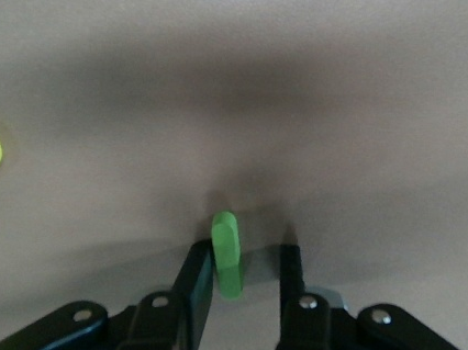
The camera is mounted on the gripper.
What is the longest measurement of the green bar at x=226, y=252?
(A) 7.0 cm (B) 3.3 cm
Answer: B
Guess how far the green bar at x=226, y=252 is from the lens.
(A) 3.7 cm (B) 14.8 cm (C) 7.4 cm (D) 29.5 cm
Answer: B
